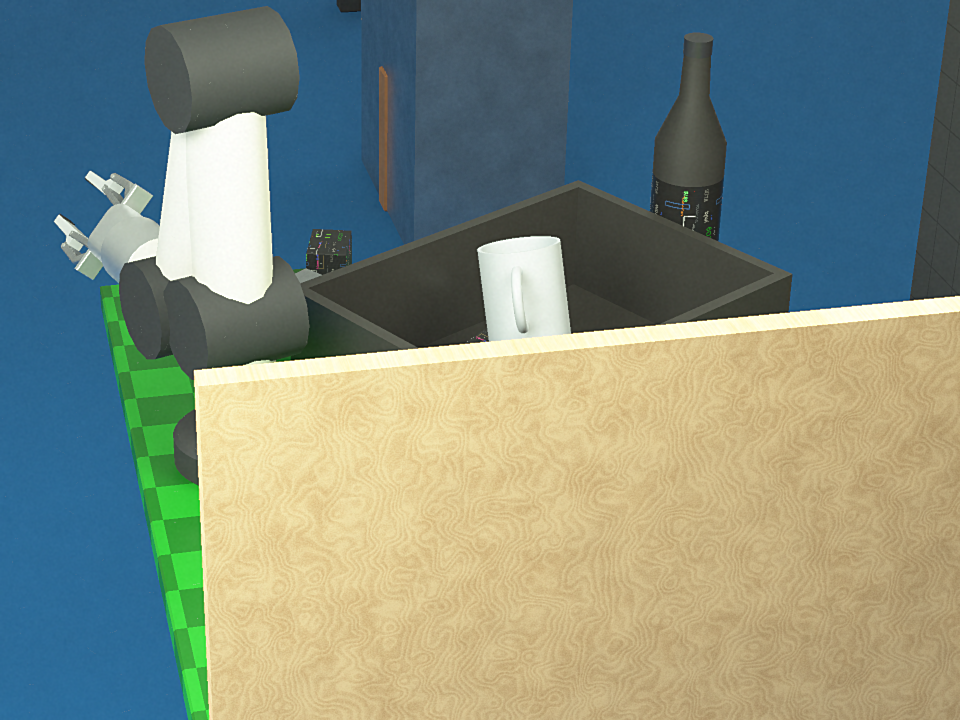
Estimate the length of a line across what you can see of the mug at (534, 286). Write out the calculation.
Real size ≈ 7.8 cm
Endpoints: (483, 293), (564, 283)
Apparent size = √((564 − 483)² + (293 − 283)²) = 82 px
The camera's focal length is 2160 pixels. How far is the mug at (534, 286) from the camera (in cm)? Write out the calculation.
Depth = focal length × real size / apparent size = 2160 × 7.8 / 82 = 205.5 cm
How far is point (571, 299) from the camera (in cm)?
234.7
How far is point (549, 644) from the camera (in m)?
1.455
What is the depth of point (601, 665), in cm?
147.5
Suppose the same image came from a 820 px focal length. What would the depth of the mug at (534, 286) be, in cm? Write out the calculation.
Depth = focal length × real size / apparent size = 820 × 7.8 / 82 = 78.0 cm
